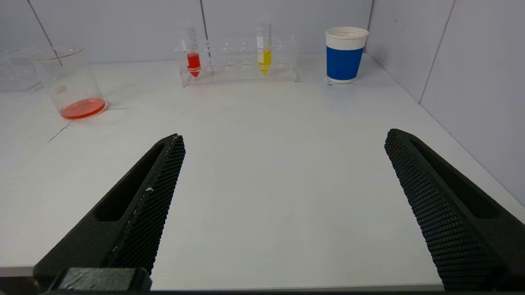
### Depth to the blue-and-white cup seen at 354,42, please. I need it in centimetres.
47.0cm

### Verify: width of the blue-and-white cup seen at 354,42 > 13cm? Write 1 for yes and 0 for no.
0

